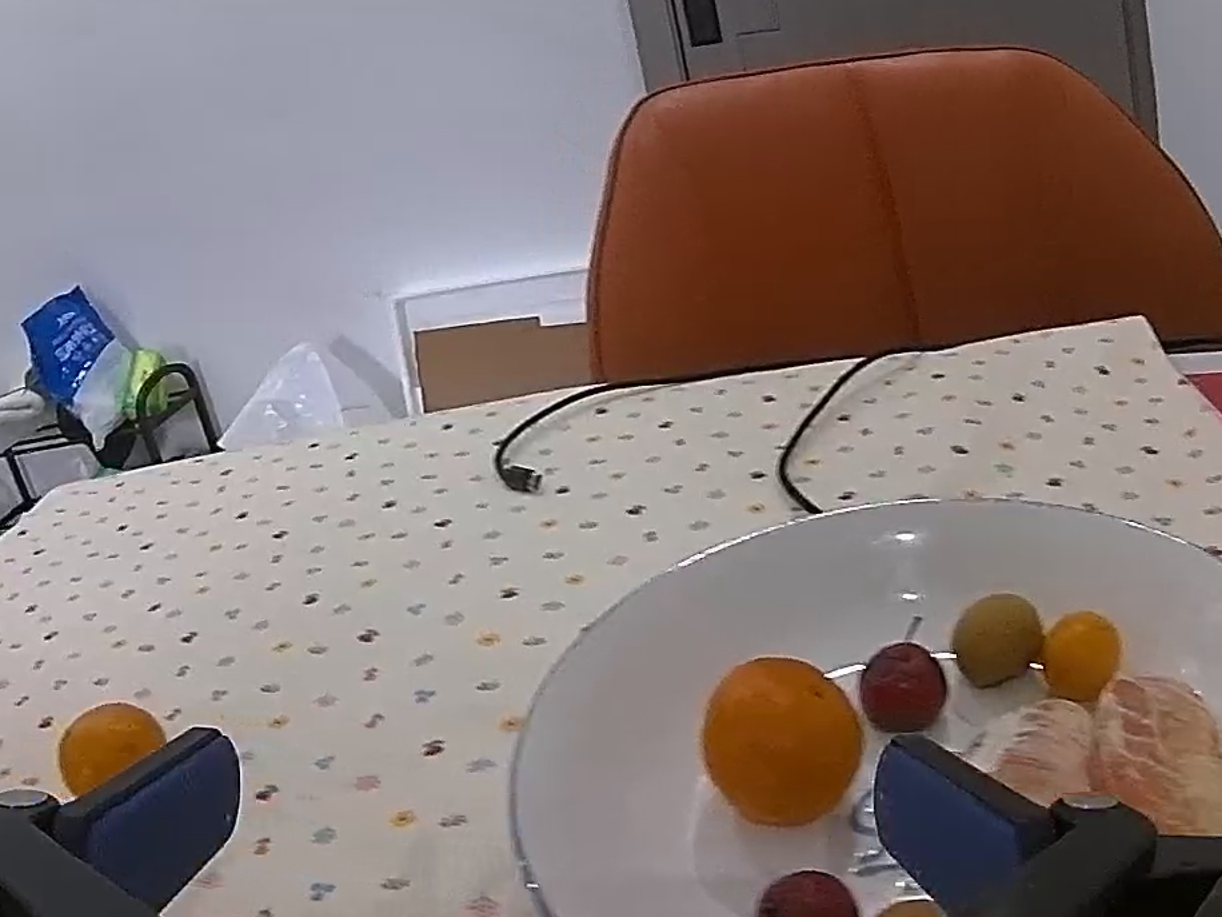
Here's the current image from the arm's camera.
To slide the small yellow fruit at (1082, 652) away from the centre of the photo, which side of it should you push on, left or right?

left

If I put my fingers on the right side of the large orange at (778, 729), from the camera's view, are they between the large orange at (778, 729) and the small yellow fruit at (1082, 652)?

yes

